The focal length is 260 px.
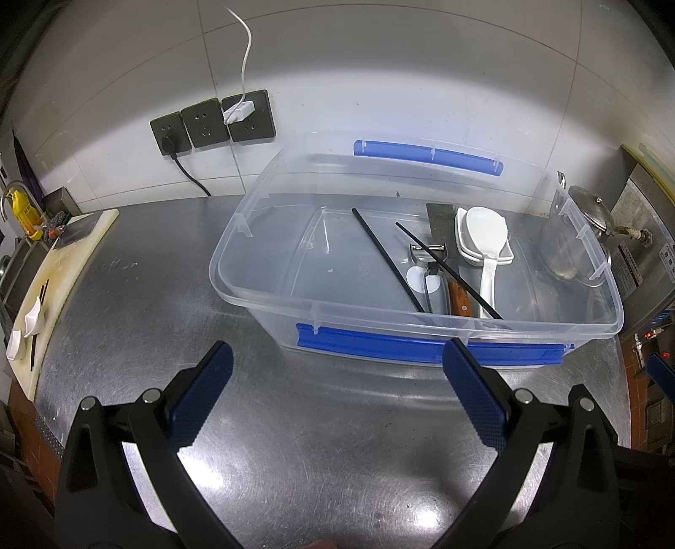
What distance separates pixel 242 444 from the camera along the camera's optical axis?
22.2 cm

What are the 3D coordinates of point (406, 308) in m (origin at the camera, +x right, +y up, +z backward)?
(0.091, -0.045, -0.324)

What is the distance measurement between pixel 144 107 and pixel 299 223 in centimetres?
40.2

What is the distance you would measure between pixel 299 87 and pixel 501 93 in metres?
0.308

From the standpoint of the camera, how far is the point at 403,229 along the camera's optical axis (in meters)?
0.395

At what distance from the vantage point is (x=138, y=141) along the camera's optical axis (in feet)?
1.258

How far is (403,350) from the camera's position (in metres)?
0.198

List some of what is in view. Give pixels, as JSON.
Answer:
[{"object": "clear bin", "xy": [270, 298]}]

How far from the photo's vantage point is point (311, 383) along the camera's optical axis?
0.265m

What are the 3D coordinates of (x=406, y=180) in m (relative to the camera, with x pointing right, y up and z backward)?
(0.121, 0.160, -0.417)

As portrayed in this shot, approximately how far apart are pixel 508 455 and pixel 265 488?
0.841 feet

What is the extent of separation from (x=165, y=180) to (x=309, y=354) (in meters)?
0.496

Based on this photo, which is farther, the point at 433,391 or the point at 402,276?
the point at 402,276

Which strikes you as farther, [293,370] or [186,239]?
[186,239]

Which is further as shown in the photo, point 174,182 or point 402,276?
point 174,182

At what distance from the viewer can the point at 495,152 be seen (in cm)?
34.4

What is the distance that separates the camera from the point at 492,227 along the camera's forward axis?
32.7 centimetres

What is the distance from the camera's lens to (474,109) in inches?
11.74
